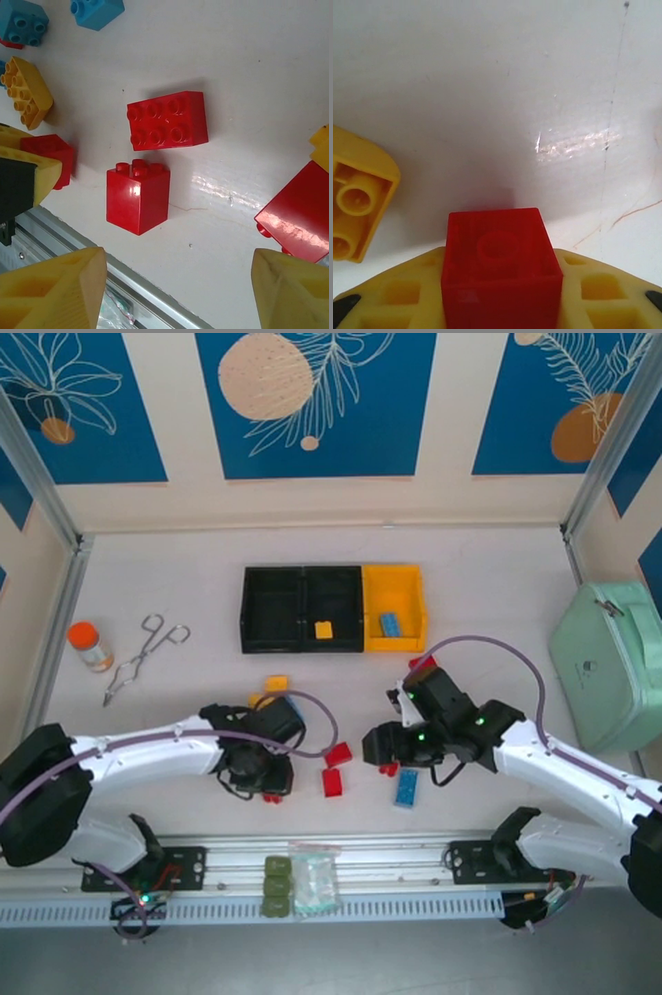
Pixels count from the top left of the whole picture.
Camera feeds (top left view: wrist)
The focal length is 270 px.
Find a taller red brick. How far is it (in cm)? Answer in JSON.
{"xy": [137, 197], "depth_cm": 17.1}
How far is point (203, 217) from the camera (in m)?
0.183
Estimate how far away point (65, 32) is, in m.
0.230
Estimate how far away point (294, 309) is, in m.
0.063
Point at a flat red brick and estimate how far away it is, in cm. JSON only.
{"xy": [313, 212], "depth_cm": 11.3}
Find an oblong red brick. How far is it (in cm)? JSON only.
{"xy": [167, 119], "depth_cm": 16.1}
